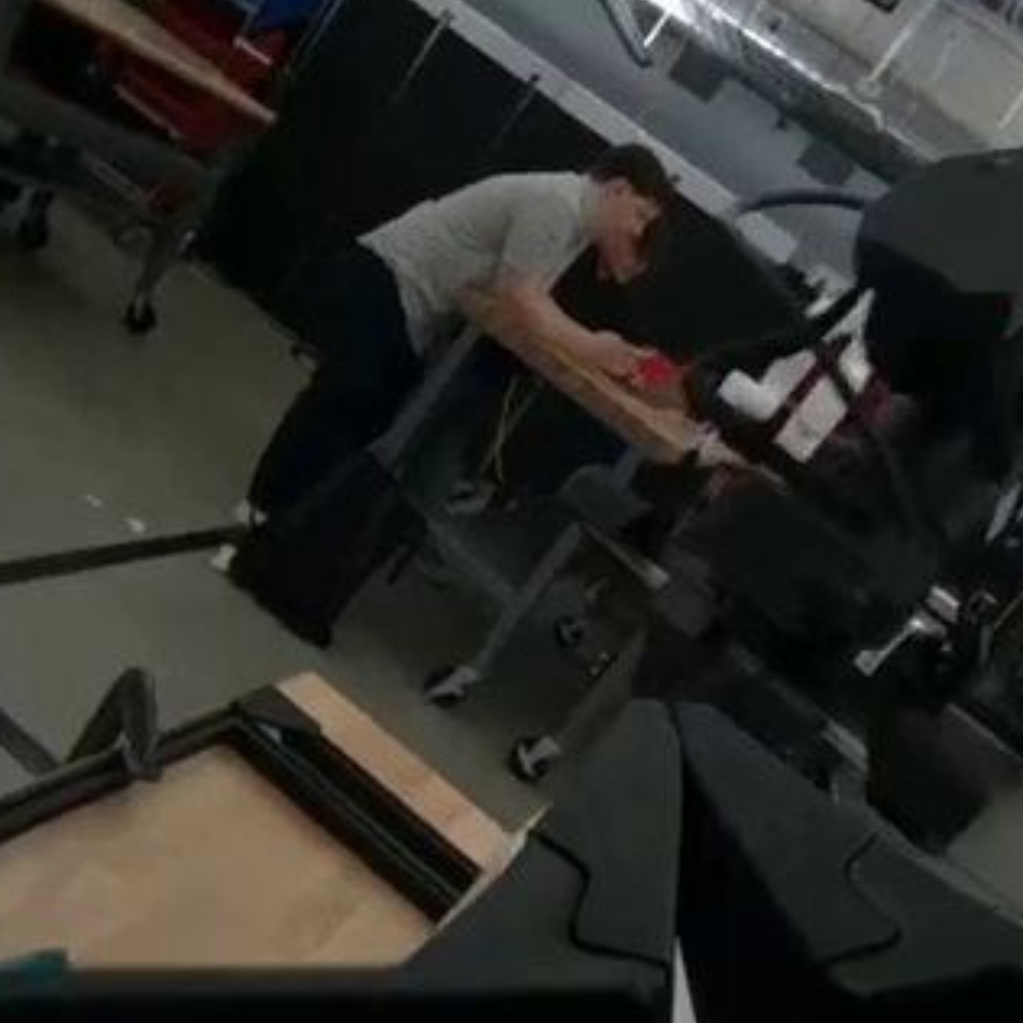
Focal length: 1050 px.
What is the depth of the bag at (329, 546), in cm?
283.8
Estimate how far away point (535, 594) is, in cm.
293.4
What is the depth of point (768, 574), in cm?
34.1
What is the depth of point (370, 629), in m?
3.069
